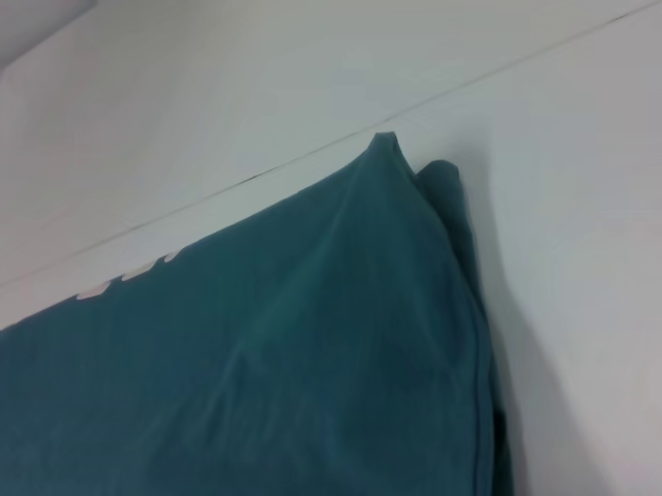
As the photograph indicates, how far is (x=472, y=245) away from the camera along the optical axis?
0.996 feet

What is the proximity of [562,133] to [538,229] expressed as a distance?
59 mm

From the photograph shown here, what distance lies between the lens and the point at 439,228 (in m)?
0.315

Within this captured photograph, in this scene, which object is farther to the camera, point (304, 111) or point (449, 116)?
point (304, 111)

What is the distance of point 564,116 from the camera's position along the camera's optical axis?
1.053ft

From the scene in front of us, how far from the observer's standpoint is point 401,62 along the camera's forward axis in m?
0.434

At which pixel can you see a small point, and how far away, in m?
(386, 138), 0.378 m

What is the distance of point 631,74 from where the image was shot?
0.312 meters

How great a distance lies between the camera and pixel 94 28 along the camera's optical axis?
93.6 centimetres

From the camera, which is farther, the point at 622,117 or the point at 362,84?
the point at 362,84

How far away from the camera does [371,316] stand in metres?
0.302

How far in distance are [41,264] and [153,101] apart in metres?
0.199

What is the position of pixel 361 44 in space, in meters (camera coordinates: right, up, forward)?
(0.019, 0.157, 0.479)

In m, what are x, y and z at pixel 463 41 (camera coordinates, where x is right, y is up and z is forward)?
(0.082, 0.135, 0.407)

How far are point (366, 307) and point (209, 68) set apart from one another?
395 mm

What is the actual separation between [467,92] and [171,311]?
231 millimetres

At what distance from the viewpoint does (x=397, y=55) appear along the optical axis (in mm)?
443

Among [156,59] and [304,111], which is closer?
[304,111]
